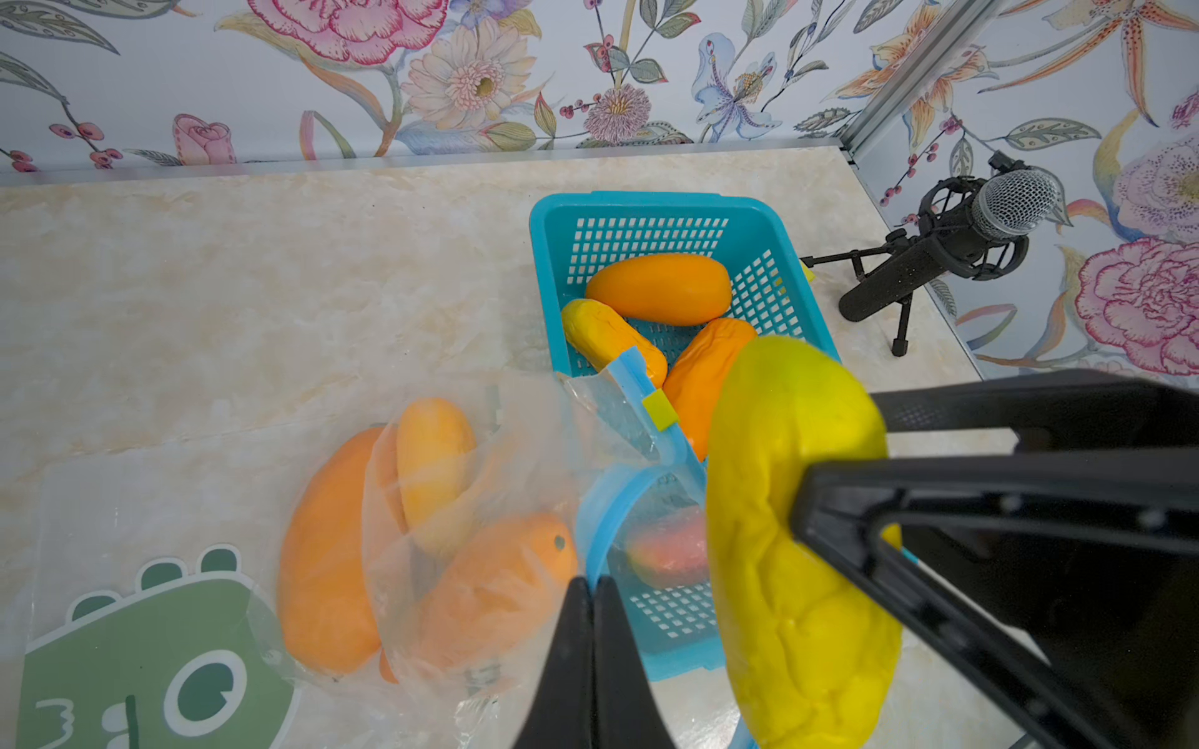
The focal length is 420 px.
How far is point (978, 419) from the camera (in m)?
0.11
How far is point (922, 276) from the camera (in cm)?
45.2
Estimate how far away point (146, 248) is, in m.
0.37
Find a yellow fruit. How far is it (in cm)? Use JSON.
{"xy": [809, 638], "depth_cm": 9.3}
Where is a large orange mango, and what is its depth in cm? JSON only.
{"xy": [672, 287], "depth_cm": 40.5}
